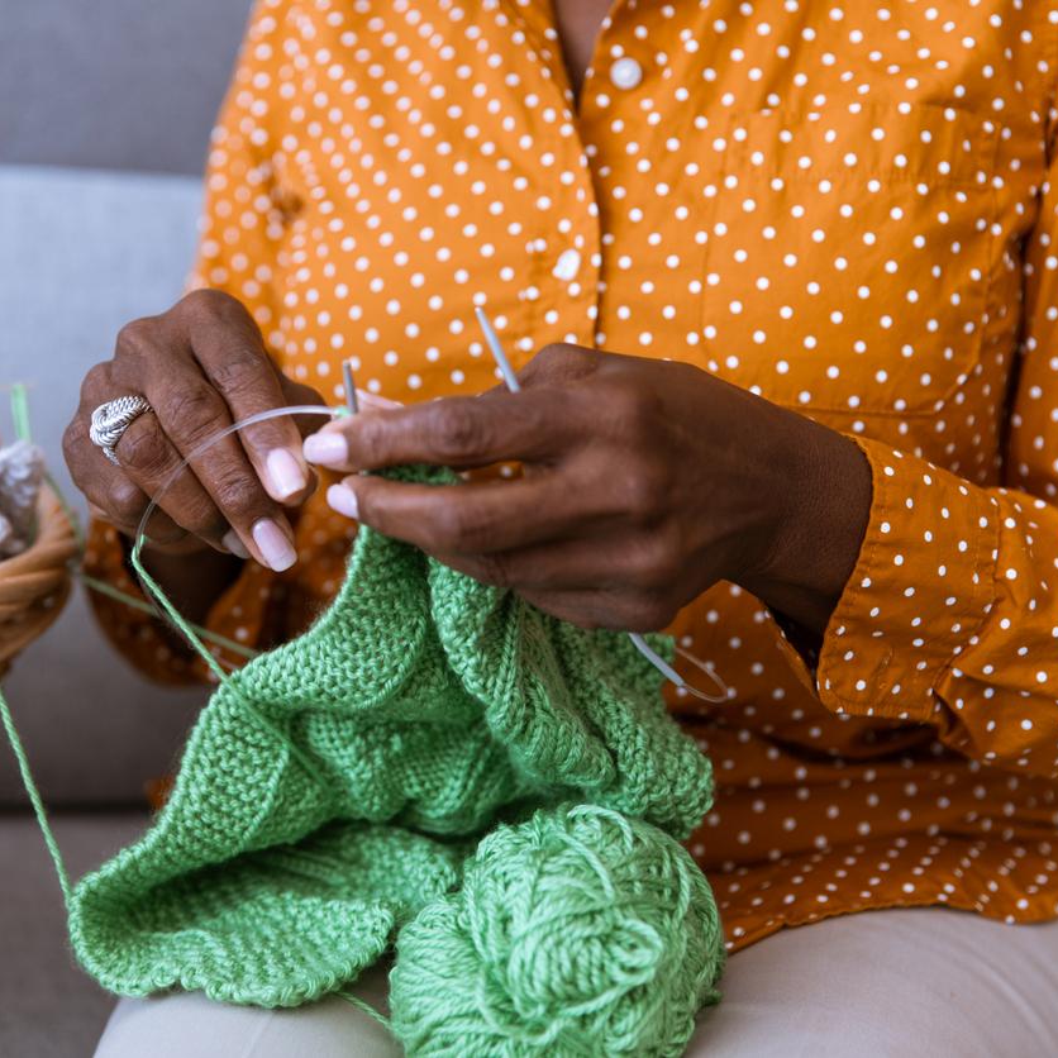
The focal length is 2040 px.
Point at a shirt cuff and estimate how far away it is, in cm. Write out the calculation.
Pixel: (906, 592)
Endpoints: (865, 715), (944, 471)
Size in the image = √((944 − 865)² + (715 − 471)²) = 256 px
Actual size ≈ 8.0 cm
Distance = focal length × actual size / size in the image = 2040 × 8.0 / 256 = 63.8 cm
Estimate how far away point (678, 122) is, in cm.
73.0
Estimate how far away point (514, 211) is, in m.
0.734
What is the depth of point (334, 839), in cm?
68.4
